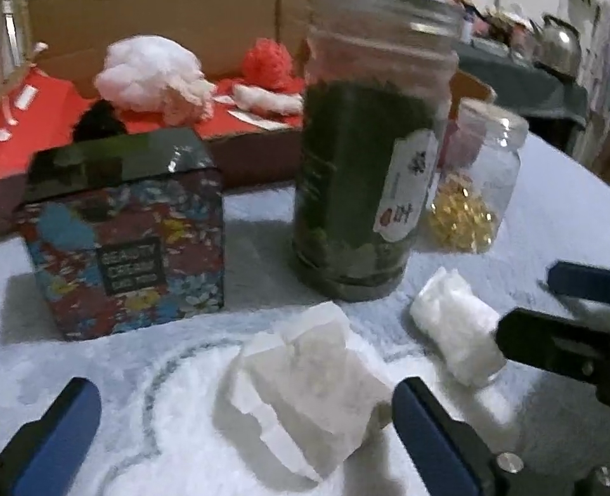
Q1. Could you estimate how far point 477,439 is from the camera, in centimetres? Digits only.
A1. 7.8

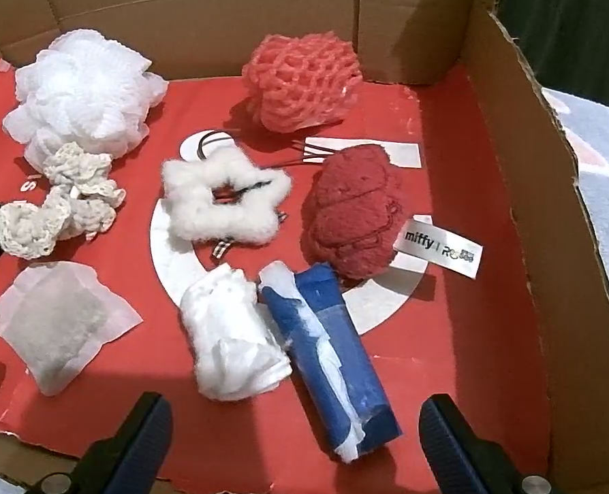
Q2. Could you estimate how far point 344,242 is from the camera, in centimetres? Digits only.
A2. 16.4

